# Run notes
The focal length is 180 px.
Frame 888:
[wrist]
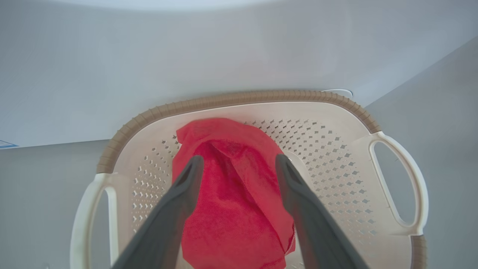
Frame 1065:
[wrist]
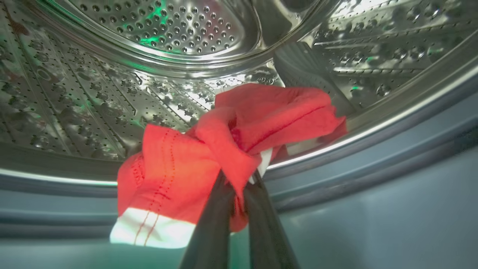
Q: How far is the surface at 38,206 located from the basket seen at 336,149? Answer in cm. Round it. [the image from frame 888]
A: ~42 cm
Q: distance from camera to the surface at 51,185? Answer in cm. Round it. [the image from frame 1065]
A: 11 cm from the camera.
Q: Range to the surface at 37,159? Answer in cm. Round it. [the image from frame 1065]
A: Close to 12 cm.
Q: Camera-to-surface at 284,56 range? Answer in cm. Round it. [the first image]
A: The surface at 284,56 sits about 16 cm away.
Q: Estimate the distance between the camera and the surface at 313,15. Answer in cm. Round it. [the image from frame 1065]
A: It's about 28 cm away.
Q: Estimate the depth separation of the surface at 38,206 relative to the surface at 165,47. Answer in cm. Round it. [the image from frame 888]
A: Depth difference is 12 cm.
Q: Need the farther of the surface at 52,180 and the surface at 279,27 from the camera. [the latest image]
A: The surface at 279,27 is the more distant one.
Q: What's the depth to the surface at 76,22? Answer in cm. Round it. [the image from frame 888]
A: Roughly 10 cm from the viewpoint.
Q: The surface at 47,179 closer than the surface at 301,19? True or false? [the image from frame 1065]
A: true
